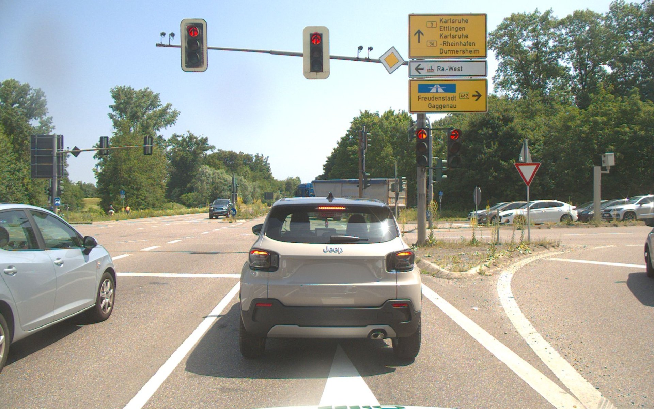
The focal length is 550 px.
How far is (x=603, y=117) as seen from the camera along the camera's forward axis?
48884mm

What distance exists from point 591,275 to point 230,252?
9676 millimetres

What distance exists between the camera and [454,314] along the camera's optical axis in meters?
7.62

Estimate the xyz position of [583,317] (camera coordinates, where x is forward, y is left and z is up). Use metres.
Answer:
(7.47, -3.41, -1.51)

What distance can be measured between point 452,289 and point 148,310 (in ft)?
16.8

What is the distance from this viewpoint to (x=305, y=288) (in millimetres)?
4866

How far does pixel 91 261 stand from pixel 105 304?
2.39 feet

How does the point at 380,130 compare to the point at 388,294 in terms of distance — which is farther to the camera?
the point at 380,130

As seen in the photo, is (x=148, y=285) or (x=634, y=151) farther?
(x=634, y=151)

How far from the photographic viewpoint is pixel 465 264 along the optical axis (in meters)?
12.0

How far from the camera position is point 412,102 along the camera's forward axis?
1674 centimetres

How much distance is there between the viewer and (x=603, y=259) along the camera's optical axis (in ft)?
47.4

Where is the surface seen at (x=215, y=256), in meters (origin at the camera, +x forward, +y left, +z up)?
(15.19, 3.24, -1.45)

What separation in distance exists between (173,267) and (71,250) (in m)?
6.48

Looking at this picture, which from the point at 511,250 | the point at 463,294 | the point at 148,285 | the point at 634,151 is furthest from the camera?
the point at 634,151

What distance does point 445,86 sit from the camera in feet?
54.9

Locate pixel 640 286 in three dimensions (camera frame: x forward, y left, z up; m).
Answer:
(10.31, -5.78, -1.52)

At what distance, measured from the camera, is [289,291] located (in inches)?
192

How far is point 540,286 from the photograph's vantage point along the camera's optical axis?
10037 mm

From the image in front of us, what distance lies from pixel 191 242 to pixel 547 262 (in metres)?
12.0

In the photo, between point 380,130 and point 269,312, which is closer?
point 269,312

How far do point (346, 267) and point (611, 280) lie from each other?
8109 millimetres

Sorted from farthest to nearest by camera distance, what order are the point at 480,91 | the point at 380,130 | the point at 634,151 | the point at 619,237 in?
the point at 380,130 → the point at 634,151 → the point at 619,237 → the point at 480,91
